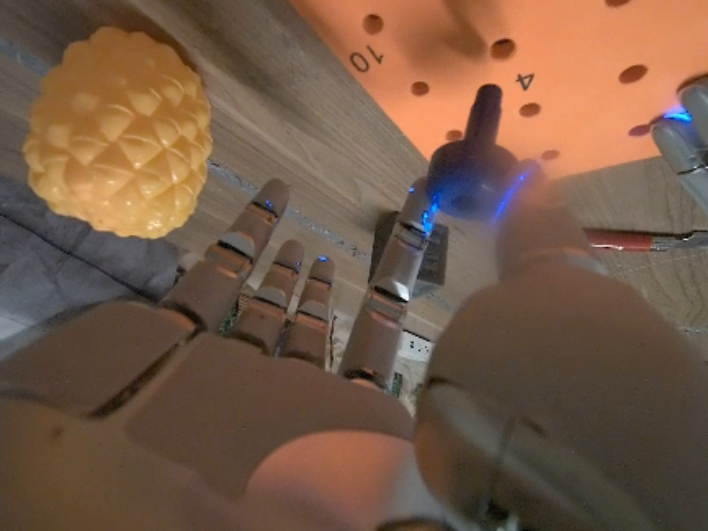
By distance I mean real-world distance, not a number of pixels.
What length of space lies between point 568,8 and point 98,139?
0.195 m

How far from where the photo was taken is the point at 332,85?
0.674ft

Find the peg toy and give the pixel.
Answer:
[479,144]

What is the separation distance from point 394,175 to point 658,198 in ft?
0.572

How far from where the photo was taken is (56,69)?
16.7 cm

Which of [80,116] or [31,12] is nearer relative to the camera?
[80,116]

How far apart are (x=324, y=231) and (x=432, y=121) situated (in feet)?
0.671

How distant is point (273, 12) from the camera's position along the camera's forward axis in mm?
169

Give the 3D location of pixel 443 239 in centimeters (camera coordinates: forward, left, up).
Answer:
(33.8, -8.1, 2.2)

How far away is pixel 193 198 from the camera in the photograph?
0.661 feet

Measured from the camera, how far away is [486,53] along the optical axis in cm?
16.3

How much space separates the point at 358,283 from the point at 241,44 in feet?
1.291

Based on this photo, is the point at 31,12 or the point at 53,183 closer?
the point at 53,183

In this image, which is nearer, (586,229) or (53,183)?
(53,183)

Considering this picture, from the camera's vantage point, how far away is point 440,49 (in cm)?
16.4

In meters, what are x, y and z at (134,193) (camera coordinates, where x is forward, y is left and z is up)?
(0.167, 0.104, 0.031)

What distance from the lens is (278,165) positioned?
286 millimetres

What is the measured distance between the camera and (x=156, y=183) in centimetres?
17.2
